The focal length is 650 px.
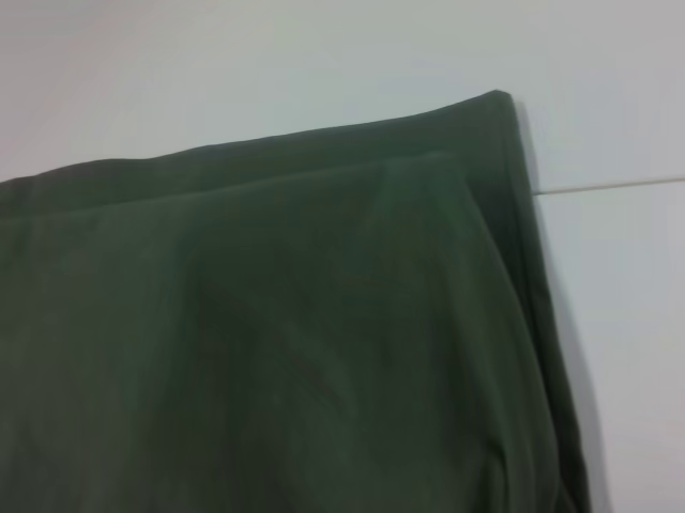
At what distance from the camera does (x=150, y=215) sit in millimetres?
342

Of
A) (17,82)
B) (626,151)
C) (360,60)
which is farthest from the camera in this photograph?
(17,82)

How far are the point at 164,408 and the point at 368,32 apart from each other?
0.887 feet

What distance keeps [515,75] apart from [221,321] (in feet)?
0.676

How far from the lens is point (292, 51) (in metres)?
0.422

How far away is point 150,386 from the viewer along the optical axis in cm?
27.1

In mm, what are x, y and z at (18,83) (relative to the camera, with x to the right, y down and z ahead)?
(-237, -126, 471)

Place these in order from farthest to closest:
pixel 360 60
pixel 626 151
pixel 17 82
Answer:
pixel 17 82, pixel 360 60, pixel 626 151

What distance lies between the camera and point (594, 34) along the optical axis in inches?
14.18

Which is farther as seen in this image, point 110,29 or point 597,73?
point 110,29

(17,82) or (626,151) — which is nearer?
(626,151)

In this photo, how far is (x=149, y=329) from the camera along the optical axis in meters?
0.291

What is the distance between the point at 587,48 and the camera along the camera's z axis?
1.164ft

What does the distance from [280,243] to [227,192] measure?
0.164ft

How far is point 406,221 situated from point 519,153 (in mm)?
67

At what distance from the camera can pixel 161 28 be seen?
48.0 centimetres

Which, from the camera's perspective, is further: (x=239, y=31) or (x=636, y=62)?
(x=239, y=31)

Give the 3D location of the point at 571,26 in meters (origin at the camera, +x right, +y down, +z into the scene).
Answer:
(0.125, -0.131, 0.370)

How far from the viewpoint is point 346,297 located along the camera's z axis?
11.19 inches

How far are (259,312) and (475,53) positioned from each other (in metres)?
0.202

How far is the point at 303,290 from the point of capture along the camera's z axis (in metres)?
0.292

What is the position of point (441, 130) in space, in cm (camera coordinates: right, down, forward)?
(4.8, -6.7, 33.9)

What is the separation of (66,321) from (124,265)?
1.46 inches
